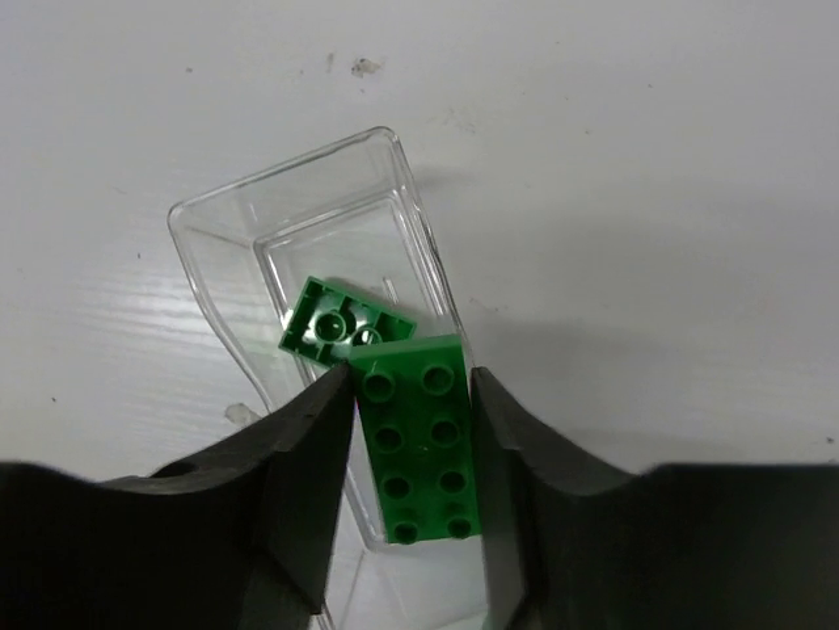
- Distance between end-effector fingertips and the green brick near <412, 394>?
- The distance from the fingertips to the green brick near <412, 394> is 0.9 cm.
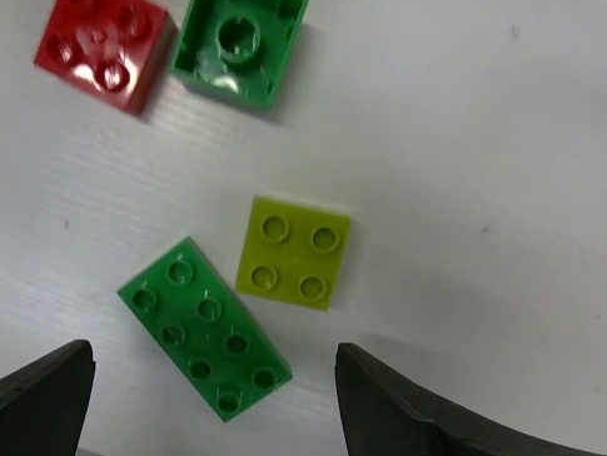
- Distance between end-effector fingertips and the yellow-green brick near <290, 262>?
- The distance from the fingertips to the yellow-green brick near <290, 262> is 3.9 cm.
